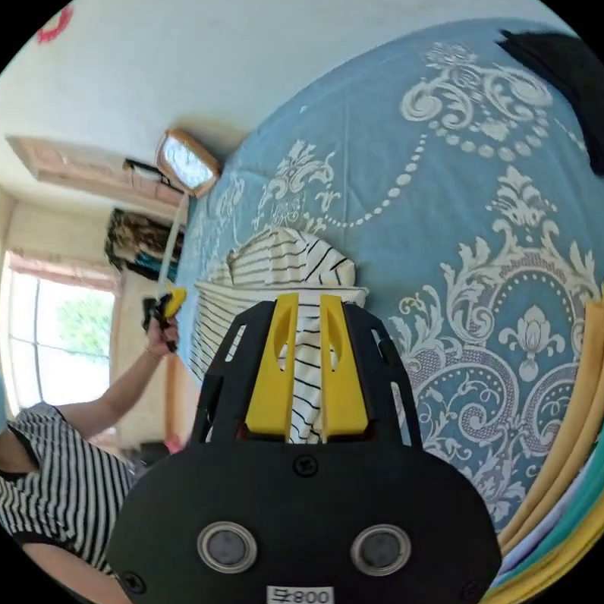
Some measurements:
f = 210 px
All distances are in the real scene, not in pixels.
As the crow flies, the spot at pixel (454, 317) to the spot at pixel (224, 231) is seventy-eight centimetres.
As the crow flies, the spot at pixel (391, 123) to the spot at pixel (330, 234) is twenty-four centimetres.
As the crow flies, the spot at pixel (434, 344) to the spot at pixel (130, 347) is four hundred twenty-one centimetres.
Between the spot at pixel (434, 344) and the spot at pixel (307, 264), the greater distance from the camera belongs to the spot at pixel (307, 264).
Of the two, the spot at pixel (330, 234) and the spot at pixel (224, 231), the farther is the spot at pixel (224, 231).
